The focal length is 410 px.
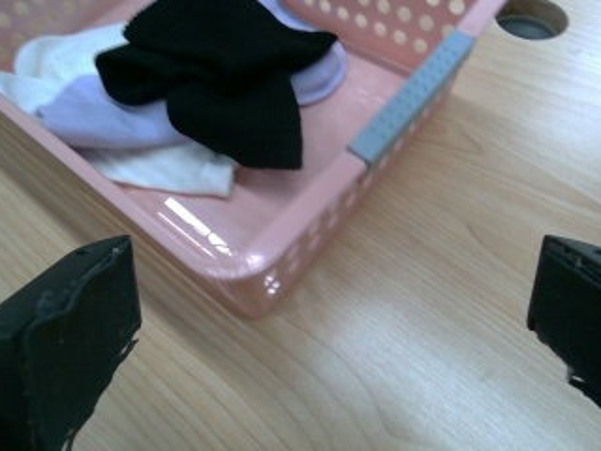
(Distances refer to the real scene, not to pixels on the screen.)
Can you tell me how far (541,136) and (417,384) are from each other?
0.548 feet

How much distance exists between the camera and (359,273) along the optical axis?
0.695 feet

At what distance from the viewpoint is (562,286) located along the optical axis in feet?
0.262

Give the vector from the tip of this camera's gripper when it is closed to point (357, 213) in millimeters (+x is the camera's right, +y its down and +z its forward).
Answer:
(24, -13, 116)

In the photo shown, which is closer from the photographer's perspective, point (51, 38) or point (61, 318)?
point (61, 318)

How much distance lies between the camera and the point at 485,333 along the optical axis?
0.193 metres

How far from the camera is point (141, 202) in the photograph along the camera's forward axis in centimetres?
23.9

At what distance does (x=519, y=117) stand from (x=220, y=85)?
0.599 ft

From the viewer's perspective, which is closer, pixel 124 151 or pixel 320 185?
pixel 320 185

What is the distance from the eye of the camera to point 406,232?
221 millimetres

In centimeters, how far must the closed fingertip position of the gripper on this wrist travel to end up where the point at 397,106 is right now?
7.3

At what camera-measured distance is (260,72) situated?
0.235 m

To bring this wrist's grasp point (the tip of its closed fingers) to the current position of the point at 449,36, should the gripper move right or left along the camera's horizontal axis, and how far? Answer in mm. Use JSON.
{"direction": "right", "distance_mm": 55}

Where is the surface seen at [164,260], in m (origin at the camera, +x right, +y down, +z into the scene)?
(-0.075, 0.019, 0.223)

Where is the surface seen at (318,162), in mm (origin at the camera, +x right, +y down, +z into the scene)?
(11, -38, 244)

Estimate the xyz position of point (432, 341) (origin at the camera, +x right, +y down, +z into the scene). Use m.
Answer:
(0.062, 0.055, 0.193)

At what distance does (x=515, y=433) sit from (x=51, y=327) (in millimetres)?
186

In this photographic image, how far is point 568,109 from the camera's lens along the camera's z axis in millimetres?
254

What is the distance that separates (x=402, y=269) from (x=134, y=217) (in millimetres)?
133

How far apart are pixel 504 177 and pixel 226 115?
0.160m

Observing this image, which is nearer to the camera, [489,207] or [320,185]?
[320,185]

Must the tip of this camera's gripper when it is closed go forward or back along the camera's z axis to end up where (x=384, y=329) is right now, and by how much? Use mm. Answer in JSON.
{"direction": "forward", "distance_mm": 85}

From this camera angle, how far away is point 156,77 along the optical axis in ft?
0.786

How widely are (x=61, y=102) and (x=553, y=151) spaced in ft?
0.997

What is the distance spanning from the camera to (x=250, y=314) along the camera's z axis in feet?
0.644

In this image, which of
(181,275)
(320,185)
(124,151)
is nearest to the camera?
(320,185)

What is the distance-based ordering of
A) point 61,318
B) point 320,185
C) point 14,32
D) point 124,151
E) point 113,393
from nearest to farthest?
point 61,318 < point 320,185 < point 113,393 < point 124,151 < point 14,32
